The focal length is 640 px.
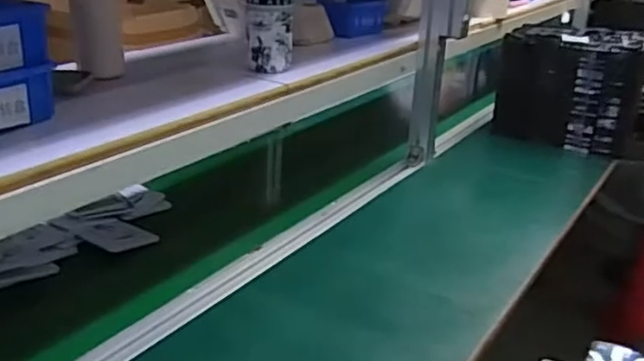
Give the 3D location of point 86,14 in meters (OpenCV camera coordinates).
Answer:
(-0.294, -0.208, 0.788)

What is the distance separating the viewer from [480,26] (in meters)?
1.398

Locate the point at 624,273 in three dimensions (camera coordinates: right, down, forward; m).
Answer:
(0.874, 0.269, 1.876)

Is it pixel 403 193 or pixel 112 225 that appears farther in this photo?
pixel 403 193

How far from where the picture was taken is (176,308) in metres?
0.753

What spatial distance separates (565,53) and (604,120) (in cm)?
18.8

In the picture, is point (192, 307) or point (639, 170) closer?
point (192, 307)

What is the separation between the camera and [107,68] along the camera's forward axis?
0.833 meters

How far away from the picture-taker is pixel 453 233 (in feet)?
3.292

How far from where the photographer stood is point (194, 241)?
37.31 inches

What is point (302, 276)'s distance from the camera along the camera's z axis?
815mm

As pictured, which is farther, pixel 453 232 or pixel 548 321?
pixel 548 321

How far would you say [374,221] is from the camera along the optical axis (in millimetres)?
992

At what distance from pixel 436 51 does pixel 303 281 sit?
0.544 metres

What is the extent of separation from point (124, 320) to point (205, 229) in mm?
260

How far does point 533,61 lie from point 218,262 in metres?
0.833

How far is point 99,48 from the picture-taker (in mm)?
815

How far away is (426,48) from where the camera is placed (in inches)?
45.41

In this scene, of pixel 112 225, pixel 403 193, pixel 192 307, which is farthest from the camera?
pixel 403 193

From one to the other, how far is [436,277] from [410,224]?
0.609 feet

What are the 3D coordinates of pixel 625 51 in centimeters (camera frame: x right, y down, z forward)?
(58.9, -25.1, 125.7)

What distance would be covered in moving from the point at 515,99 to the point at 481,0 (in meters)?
0.274

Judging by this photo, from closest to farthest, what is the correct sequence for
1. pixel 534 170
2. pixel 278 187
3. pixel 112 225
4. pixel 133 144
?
pixel 133 144, pixel 112 225, pixel 534 170, pixel 278 187
